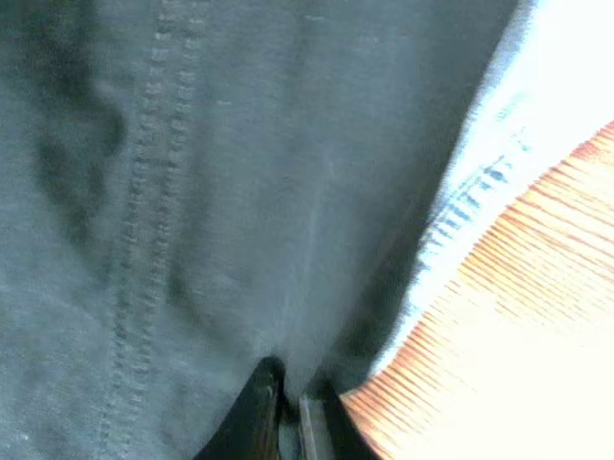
The spot at pixel (x=486, y=198) is at a depth of 13 cm.
distance from the spot at pixel (x=250, y=308) to the spot at pixel (x=123, y=279) is roughly 5 cm
distance from the spot at pixel (x=508, y=254) to the spot at pixel (x=159, y=153) is roughly 12 cm
From the viewpoint of this photo, the spot at pixel (x=508, y=254) is 14 cm away.
Going straight from the spot at pixel (x=152, y=87) to the spot at pixel (x=307, y=187) covers 6 cm.
The spot at pixel (x=123, y=279) has a depth from the camera of 15 cm.
The distance from the camera to the spot at pixel (x=307, y=187) comes out to 14 cm.
